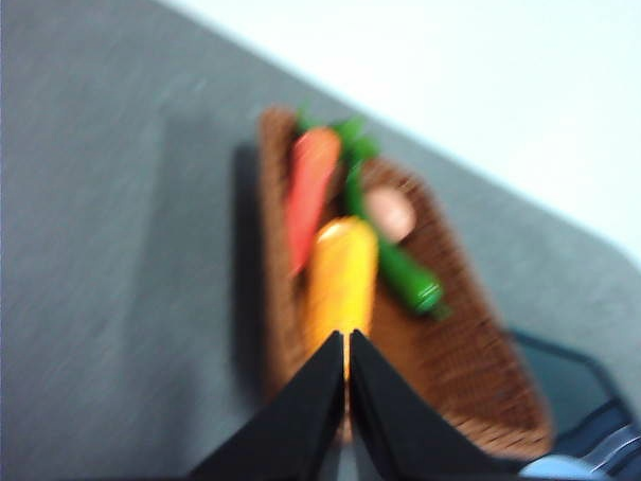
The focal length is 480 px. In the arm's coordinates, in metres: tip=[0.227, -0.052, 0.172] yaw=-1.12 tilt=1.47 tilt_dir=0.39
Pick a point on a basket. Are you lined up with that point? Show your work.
Basket: at (477, 363)
Where the gripper would land if it went straight down: below the image
Offset right in the image ≈ 0.166 m
Offset up in the image ≈ 0.171 m
Image right, in the arm's axes = (cos(yaw), sin(yaw)) = (cos(-1.12), sin(-1.12)) = (0.436, -0.900)
Image up, in the arm's axes = (-sin(yaw), cos(yaw)) = (0.900, 0.436)
Move = offset right × image right + offset up × image up = 0.166 × (0.436, -0.900) + 0.171 × (0.900, 0.436) = (0.226, -0.075) m
Target = tip + move = (0.227, -0.052) + (0.226, -0.075) = (0.453, -0.127) m
Length of the move = √(0.226² + (-0.075)²) = 0.238 m
Lined up (within 0.02 m)? 0.238 ≥ 0.02, so no
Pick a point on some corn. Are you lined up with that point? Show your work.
Corn: at (343, 280)
Where the gripper would land if it went straight down: below the image
Offset right in the image ≈ 0.042 m
Offset up in the image ≈ 0.160 m
Image right, in the arm's axes = (cos(yaw), sin(yaw)) = (cos(-1.12), sin(-1.12)) = (0.436, -0.900)
Image up, in the arm's axes = (-sin(yaw), cos(yaw)) = (0.900, 0.436)
Move = offset right × image right + offset up × image up = 0.042 × (0.436, -0.900) + 0.160 × (0.900, 0.436) = (0.162, 0.032) m
Target = tip + move = (0.227, -0.052) + (0.162, 0.032) = (0.389, -0.020) m
Length of the move = √(0.162² + 0.032²) = 0.165 m
Lined up (within 0.02 m)? 0.165 ≥ 0.02, so no
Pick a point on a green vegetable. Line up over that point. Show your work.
Green vegetable: at (408, 280)
Where the gripper would land if it went straight down: below the image
Offset right in the image ≈ 0.112 m
Offset up in the image ≈ 0.233 m
Image right, in the arm's axes = (cos(yaw), sin(yaw)) = (cos(-1.12), sin(-1.12)) = (0.436, -0.900)
Image up, in the arm's axes = (-sin(yaw), cos(yaw)) = (0.900, 0.436)
Move = offset right × image right + offset up × image up = 0.112 × (0.436, -0.900) + 0.233 × (0.900, 0.436) = (0.259, 0.001) m
Target = tip + move = (0.227, -0.052) + (0.259, 0.001) = (0.486, -0.051) m
Length of the move = √(0.259² + 0.001²) = 0.259 m
Lined up before moving (within 0.02 m)? 0.259 ≥ 0.02, so no
